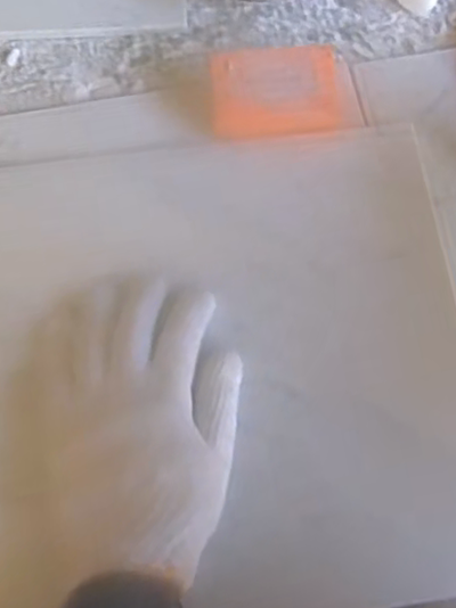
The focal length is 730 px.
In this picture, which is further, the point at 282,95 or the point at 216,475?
the point at 282,95

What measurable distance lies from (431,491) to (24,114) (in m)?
0.392

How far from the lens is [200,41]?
0.569m

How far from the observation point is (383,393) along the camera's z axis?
18.87 inches

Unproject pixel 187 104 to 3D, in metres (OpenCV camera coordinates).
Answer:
(-0.031, -0.152, 0.536)

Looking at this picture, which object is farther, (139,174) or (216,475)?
(139,174)

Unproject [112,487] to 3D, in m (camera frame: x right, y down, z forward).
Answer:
(-0.061, 0.096, 0.426)

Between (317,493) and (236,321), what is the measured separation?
11.4cm

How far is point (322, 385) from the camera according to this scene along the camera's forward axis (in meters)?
0.478

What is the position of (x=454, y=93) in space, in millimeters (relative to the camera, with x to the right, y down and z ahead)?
(177, -163, 538)

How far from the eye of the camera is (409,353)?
1.579ft

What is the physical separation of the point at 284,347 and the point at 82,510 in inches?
5.88

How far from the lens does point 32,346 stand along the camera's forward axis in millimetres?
482

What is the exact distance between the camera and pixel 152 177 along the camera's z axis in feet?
1.676

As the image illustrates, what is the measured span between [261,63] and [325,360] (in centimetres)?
21.8

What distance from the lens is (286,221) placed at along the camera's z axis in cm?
49.6

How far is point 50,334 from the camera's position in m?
0.479

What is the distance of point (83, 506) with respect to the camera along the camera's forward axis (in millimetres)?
432

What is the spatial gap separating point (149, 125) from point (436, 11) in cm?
26.0

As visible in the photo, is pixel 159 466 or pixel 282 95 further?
pixel 282 95

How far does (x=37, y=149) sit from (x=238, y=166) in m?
0.150
